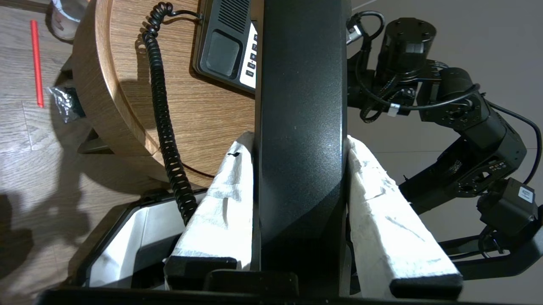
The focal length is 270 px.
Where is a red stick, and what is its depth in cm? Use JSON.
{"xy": [37, 64], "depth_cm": 74.6}
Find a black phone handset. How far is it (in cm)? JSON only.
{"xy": [301, 126], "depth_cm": 9.4}
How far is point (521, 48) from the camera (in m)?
0.789
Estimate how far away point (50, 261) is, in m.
0.764
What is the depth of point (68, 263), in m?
0.792
